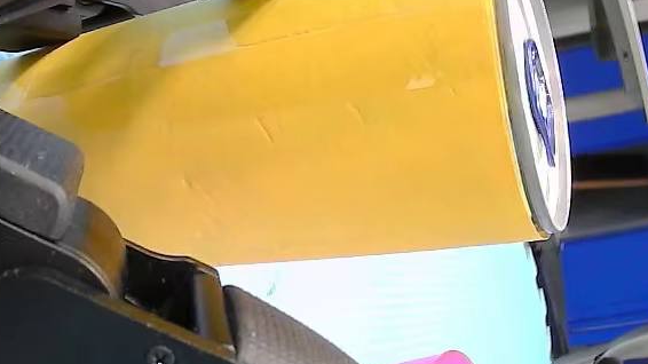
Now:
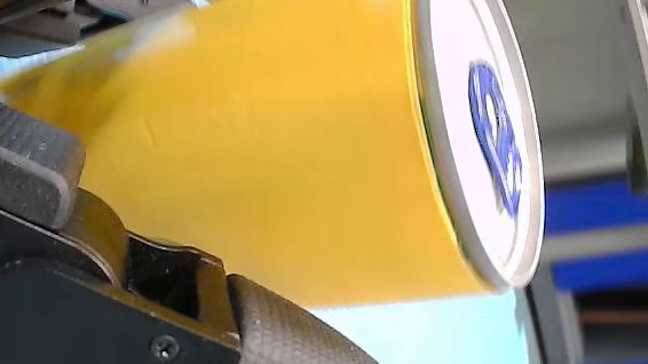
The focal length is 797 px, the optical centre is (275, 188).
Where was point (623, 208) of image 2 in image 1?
[592, 75]
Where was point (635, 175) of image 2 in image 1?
[601, 43]
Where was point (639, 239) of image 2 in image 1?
[612, 105]
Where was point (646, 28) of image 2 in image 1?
out of view
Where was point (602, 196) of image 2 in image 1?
[570, 63]
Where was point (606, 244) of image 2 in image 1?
[580, 112]
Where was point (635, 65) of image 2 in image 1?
out of view
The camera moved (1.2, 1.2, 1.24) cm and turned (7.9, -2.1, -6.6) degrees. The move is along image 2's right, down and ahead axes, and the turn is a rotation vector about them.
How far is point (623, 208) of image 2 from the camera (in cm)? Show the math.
In image 1: (592, 75)
Lens distortion: too large to triangulate
Depth ≈ 229.8 cm
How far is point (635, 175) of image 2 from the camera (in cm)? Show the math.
In image 1: (601, 43)
Lens distortion: too large to triangulate
Depth ≈ 177.2 cm
